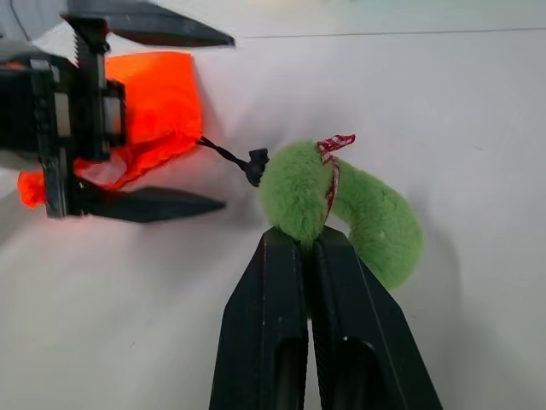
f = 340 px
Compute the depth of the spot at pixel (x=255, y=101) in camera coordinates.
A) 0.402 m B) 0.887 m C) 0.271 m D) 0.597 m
C
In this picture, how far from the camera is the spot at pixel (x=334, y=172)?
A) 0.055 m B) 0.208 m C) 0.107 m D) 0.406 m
C
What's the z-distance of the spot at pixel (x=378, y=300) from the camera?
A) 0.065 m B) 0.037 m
A
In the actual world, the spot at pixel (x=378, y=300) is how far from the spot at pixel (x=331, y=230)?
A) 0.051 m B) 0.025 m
B
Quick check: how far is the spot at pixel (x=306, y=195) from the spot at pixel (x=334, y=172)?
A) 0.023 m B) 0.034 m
A
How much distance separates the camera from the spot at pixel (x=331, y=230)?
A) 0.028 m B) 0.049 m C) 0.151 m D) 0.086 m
D
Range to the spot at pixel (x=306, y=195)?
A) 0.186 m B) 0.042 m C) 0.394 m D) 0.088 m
D
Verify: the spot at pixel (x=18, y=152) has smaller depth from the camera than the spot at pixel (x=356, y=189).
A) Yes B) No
B
